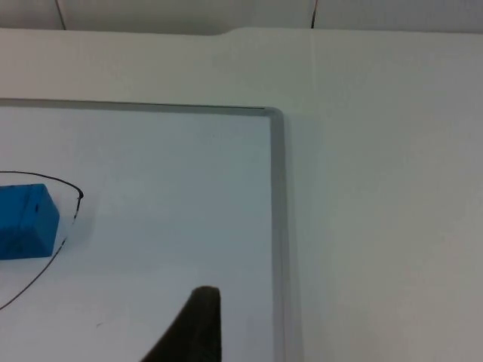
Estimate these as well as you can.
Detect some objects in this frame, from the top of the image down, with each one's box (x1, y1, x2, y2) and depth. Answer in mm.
- whiteboard: [0, 101, 288, 362]; 473 mm
- blue block: [0, 184, 60, 260]; 395 mm

